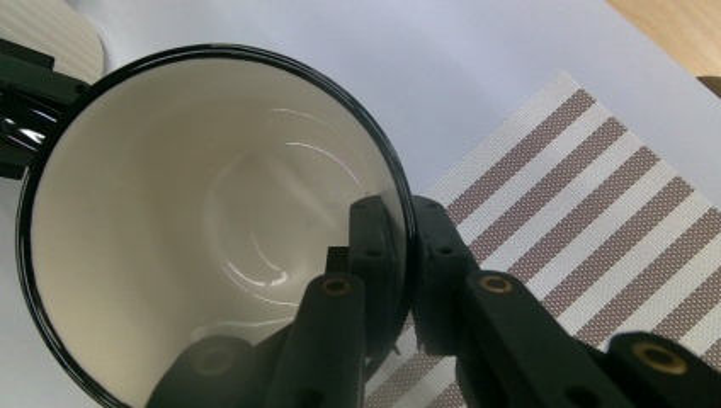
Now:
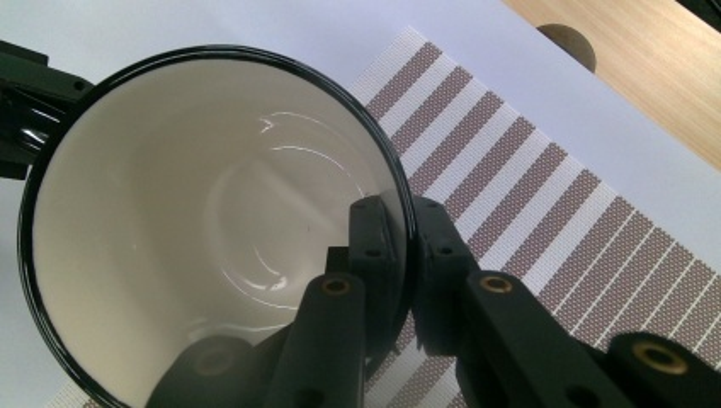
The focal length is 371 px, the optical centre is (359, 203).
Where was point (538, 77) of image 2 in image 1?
[700, 135]
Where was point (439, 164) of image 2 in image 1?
[585, 217]
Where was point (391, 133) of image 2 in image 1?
[536, 180]
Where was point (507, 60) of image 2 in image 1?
[666, 114]
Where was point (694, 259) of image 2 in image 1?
out of view
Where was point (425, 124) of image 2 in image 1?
[573, 175]
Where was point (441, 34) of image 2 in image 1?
[595, 82]
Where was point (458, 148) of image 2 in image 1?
[606, 203]
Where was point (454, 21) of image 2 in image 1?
[610, 69]
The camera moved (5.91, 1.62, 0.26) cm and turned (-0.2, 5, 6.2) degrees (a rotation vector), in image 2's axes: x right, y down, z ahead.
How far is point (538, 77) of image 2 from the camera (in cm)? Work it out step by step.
Match in image 1: (700, 135)
Lens distortion: small
Without the rotation = (700, 135) rotated by (0.2, -5, -6.2) degrees = (636, 106)
Shift in x = 636 − 538 = 98 px
Pixels from centre = 636 − 359 = 277 px
Depth = (focal length × move right − pixels from centre × move ahead) / shift = (371 × 5.91 − 277 × 0.26) / 98 = (2192.61 − 72.02) / 98 = 2120.59 / 98 = 21.6 cm
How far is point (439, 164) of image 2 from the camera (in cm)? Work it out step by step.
Match in image 1: (585, 217)
Lens distortion: small
Without the rotation = (585, 217) rotated by (0.2, -5, -6.2) degrees = (543, 193)
Shift in x = 543 − 439 = 104 px
Pixels from centre = 543 − 359 = 184 px
Depth = (focal length × move right − pixels from centre × move ahead) / shift = (371 × 5.91 − 184 × 0.26) / 104 = (2192.61 − 47.84) / 104 = 2144.77 / 104 = 20.6 cm
